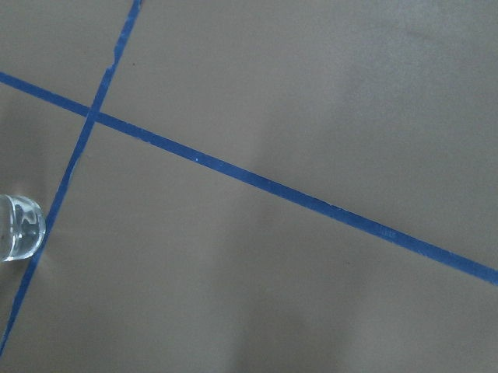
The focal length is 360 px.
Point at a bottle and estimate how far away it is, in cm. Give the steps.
Location: (21, 215)
Opposite edges: (22, 196), (22, 258)
Apparent size = 258 - 196 = 62 px
Real size: about 5.6 cm
Distance = focal length * real size / apparent size = 360 * 5.6 / 62 = 32.5 cm
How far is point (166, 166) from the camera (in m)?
0.318
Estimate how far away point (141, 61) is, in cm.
33.0
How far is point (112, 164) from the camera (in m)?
0.329
